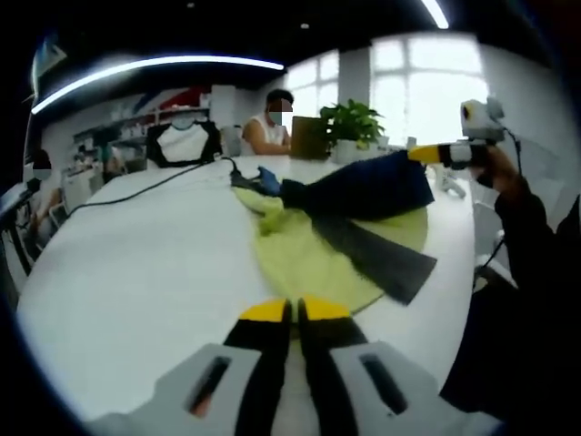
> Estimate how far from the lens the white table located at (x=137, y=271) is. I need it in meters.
Somewhere near 0.142 m.
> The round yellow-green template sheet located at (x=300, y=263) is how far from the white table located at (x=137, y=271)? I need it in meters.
I get 0.169 m.
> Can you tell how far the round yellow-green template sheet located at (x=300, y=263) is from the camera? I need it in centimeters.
About 17.1 cm.
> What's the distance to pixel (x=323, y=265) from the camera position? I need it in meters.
0.168 m from the camera.
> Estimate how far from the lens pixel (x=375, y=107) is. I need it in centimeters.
Looks like 219.2 cm.
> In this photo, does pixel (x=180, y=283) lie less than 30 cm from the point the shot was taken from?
yes
